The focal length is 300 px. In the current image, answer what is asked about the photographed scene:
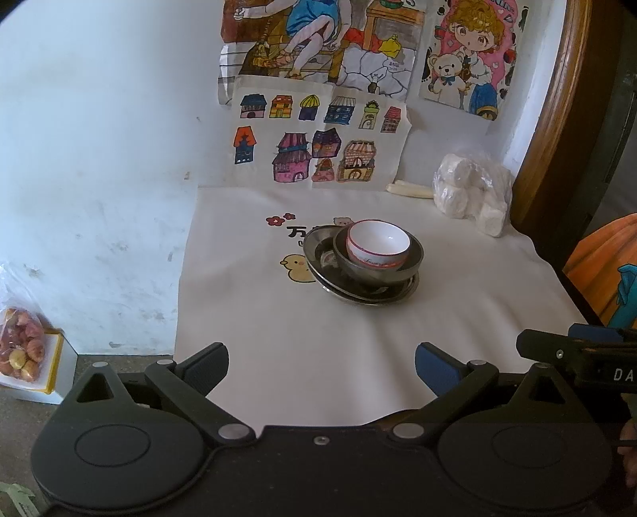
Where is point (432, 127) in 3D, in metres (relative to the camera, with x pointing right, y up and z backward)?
(0.257, 0.336, -0.602)

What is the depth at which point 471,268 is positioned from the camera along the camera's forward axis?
51.4 centimetres

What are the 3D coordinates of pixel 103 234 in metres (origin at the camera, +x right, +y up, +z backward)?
(-0.530, 0.089, -0.578)

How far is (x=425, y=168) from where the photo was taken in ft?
2.22

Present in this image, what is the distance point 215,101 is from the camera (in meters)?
0.47

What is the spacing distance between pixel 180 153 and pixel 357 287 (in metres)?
0.44

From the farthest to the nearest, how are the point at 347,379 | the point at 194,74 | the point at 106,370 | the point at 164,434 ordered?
the point at 194,74 → the point at 347,379 → the point at 106,370 → the point at 164,434

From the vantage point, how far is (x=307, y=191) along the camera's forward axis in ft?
2.06

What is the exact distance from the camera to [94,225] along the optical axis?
55.4cm

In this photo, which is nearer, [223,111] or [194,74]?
[194,74]

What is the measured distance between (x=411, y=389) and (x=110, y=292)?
0.81 meters

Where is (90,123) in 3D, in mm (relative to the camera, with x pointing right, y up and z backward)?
(-461, 295, -402)

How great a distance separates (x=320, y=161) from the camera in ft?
2.00

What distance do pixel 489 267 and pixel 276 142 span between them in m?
0.49

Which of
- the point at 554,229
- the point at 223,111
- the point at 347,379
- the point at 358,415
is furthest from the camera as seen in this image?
the point at 554,229

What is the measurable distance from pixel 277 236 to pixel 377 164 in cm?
31.2

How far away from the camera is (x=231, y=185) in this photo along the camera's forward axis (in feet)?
1.96

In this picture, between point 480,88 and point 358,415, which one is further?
point 480,88

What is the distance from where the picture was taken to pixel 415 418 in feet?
0.21

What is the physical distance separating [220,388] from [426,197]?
24.49 inches

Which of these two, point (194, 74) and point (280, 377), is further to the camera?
point (194, 74)

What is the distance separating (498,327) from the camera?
411mm

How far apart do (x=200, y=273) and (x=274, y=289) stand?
0.11 meters
